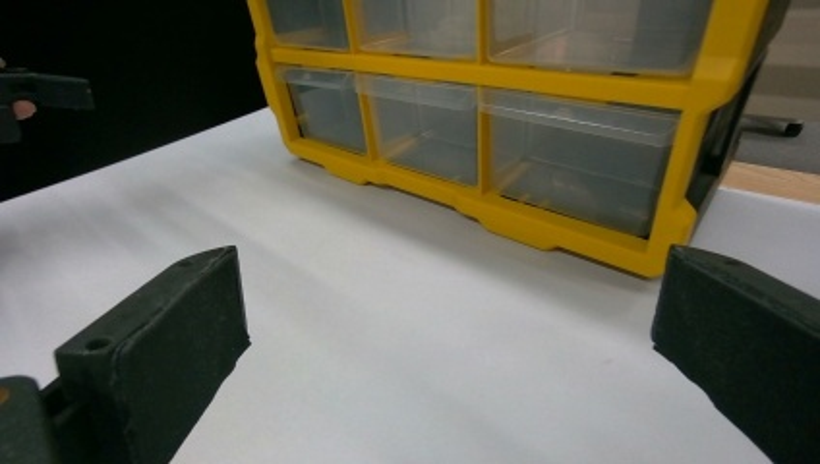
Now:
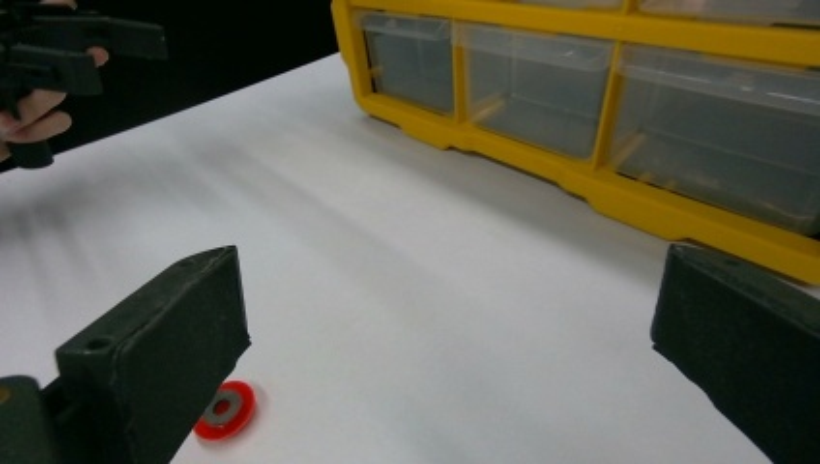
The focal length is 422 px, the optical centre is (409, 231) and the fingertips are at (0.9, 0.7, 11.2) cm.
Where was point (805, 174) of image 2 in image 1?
[640, 187]
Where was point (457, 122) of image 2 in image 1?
[371, 160]
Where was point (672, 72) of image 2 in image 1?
[517, 108]
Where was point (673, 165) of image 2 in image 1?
[548, 187]
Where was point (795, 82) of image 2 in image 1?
[598, 113]
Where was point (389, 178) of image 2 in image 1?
[310, 213]
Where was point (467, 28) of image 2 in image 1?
[367, 78]
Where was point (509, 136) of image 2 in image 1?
[414, 169]
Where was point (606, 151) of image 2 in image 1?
[488, 177]
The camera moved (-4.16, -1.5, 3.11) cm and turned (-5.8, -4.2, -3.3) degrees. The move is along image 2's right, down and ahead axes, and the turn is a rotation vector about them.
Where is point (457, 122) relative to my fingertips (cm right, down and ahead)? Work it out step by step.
Match in image 1: (371, 160)
Lens distortion: small
Without the rotation = (371, 160) rotated by (5.8, 4.2, 3.3) degrees = (407, 114)
Disparity in x = 407 - 457 = -50 px
Pixels from centre = 407 - 409 = -2 px
Depth = (focal length · move right - pixels from centre · move ahead) / disparity = (422 · (-4.16) - (-2) · 3.11) / (-50) = (-1755.52 - (-6.22)) / (-50) = -1749.3 / (-50) = 35.0 cm
Right of the camera = (x - centre x) · depth / focal length = (457 - 409) · 35.0 / 422 = 4.0 cm
Down from the camera = (y - centre y) · depth / focal length = (122 - 231) · 35.0 / 422 = -9.0 cm
From the fingertips = (right, down, depth) - fingertips = (4.0, -9.0, 35.0) - (0.9, 0.7, 11.2) = (3.1, -9.7, 23.8) cm
Would closing now pinch that exact spot? no
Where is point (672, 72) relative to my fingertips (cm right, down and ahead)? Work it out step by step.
Match in image 1: (517, 108)
Lens distortion: small
Without the rotation = (517, 108) rotated by (5.8, 4.2, 3.3) degrees = (564, 64)
Disparity in x = 564 - 672 = -108 px
Pixels from centre = 564 - 409 = 155 px
Depth = (focal length · move right - pixels from centre · move ahead) / disparity = (422 · (-4.16) - 155 · 3.11) / (-108) = (-1755.52 - 482.05) / (-108) = -2237.57 / (-108) = 20.7 cm
Right of the camera = (x - centre x) · depth / focal length = (672 - 409) · 20.7 / 422 = 12.9 cm
Down from the camera = (y - centre y) · depth / focal length = (72 - 231) · 20.7 / 422 = -7.8 cm
From the fingertips = (right, down, depth) - fingertips = (12.9, -7.8, 20.7) - (0.9, 0.7, 11.2) = (12.0, -8.5, 9.5) cm
Would closing now pinch that exact spot? no
